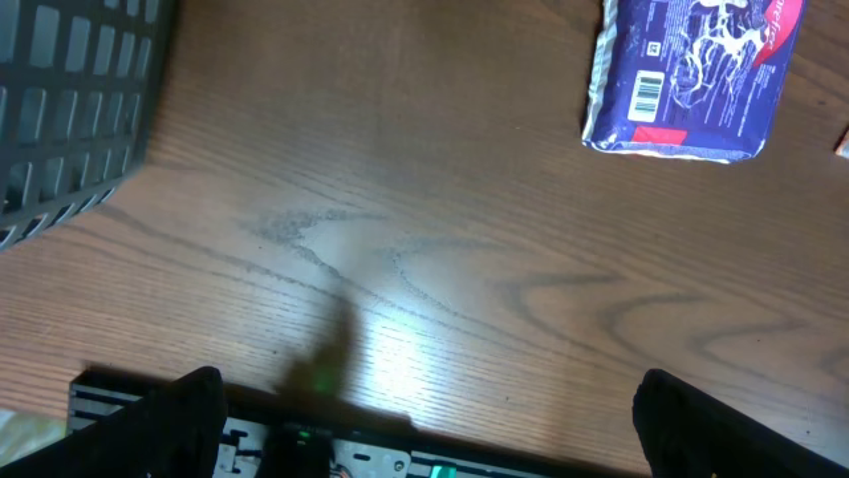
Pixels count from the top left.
Query: move needed by the fingertips to reach the barcode, gripper frame
Use a full sentence.
Result: Expressed in the hand's own frame, the displacement to the barcode is 15.3cm to the right, 4.3cm up and 24.0cm forward.
